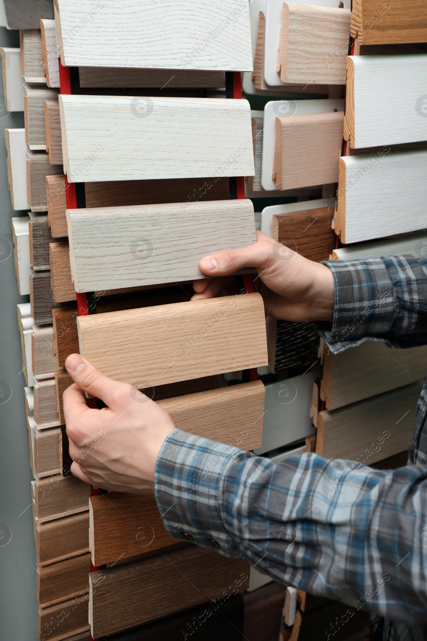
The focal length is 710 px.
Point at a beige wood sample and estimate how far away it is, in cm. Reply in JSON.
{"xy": [155, 138], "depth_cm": 74.9}
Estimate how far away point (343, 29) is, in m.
0.904
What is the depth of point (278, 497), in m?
0.680
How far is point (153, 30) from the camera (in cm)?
73.7
